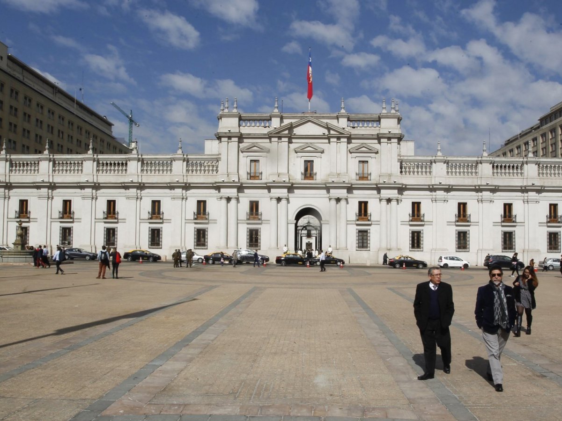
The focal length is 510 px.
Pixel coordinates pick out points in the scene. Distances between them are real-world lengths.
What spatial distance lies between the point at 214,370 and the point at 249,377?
2.44 feet

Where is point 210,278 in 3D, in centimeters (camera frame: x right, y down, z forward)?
(-391, 380, 2871)

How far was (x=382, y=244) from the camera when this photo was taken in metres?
53.2

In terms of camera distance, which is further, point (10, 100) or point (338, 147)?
point (10, 100)

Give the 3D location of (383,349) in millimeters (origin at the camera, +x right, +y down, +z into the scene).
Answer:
(2087, 2830, 10252)

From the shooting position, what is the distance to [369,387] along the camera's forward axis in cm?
760

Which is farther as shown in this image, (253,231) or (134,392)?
(253,231)

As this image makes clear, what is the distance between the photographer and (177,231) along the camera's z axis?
5547cm

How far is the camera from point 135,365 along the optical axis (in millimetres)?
8902

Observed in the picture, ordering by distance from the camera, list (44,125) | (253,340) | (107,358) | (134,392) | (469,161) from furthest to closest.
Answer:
1. (44,125)
2. (469,161)
3. (253,340)
4. (107,358)
5. (134,392)

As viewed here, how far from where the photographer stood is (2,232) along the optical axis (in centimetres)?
5717

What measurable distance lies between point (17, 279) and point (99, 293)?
8189 mm

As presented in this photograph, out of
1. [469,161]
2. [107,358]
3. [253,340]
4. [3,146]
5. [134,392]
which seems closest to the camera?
[134,392]

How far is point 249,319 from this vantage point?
549 inches

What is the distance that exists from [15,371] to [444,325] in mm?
6918

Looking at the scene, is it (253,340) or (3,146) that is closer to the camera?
(253,340)

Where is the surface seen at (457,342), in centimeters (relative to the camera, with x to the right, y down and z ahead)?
(391, 293, 1106)

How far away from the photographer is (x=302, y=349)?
1024cm

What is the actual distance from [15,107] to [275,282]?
6313 cm

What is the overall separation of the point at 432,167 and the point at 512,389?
48.8m

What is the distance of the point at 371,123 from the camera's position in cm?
5488

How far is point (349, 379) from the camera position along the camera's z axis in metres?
8.03

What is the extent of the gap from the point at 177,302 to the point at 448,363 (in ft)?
36.2
